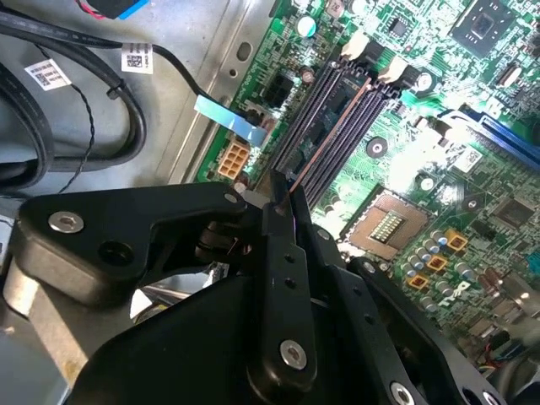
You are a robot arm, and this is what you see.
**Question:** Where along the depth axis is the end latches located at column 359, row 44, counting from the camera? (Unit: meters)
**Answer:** 0.140 m or so.

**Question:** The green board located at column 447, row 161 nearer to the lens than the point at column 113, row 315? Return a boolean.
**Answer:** false

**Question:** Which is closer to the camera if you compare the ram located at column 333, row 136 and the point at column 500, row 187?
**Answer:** The ram located at column 333, row 136 is closer.

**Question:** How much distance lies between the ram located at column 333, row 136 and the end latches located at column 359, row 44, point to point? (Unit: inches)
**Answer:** I'd say 1.8 in.

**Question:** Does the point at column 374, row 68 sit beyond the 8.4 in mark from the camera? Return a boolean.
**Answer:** false

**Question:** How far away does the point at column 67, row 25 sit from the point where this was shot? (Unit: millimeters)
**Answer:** I'd say 151 mm.

